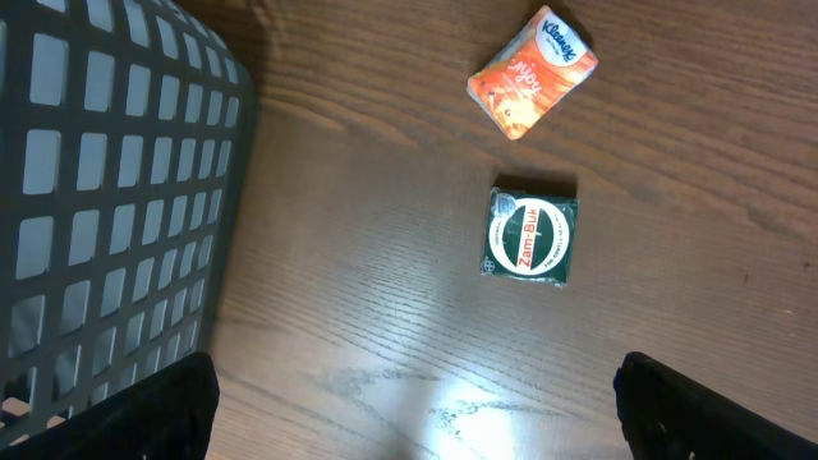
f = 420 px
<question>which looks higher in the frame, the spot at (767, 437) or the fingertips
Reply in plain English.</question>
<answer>In the frame, the fingertips appear higher than the spot at (767, 437).</answer>
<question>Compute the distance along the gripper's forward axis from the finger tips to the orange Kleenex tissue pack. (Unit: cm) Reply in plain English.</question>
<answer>To be level with the orange Kleenex tissue pack, the gripper must still advance 22.0 cm.</answer>
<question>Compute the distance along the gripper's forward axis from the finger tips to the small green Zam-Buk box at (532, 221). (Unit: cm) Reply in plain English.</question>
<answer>To be level with the small green Zam-Buk box, the gripper must still advance 19.6 cm.</answer>
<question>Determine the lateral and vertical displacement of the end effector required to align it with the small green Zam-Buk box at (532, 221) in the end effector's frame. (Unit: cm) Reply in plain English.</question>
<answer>The in-plane displacement from the gripper axis to the small green Zam-Buk box at (532, 221) amounts to 8.5 cm right and 5.2 cm down.</answer>
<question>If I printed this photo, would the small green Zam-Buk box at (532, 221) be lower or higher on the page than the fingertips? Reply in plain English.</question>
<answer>In the photo, the small green Zam-Buk box at (532, 221) appears higher than the fingertips.</answer>
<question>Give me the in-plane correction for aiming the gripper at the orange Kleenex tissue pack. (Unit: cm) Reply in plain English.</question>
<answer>Getting the TCP in line with the orange Kleenex tissue pack takes 8.8 cm right and 5.2 cm up.</answer>
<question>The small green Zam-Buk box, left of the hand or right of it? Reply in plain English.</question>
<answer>The small green Zam-Buk box lies to the gripper's right.</answer>
